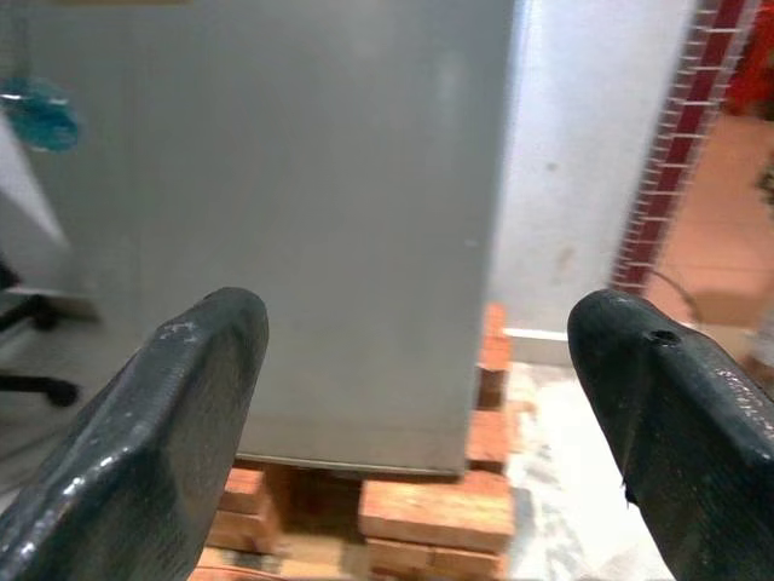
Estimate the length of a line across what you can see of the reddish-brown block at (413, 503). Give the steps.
Real size ≈ 21.6 cm
Edges: (360, 498), (513, 514)
Apparent size = √((513 − 360)² + (514 − 498)²) = 154 px
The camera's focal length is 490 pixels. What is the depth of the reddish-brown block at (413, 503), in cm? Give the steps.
Depth = focal length × real size ÷ apparent size = 490 × 21.6 ÷ 154 = 68.7 cm
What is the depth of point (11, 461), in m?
0.961
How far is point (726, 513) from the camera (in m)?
0.060
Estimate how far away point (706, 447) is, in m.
0.063
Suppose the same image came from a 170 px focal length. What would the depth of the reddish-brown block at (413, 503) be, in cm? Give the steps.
Depth = focal length × real size ÷ apparent size = 170 × 21.6 ÷ 154 = 23.8 cm
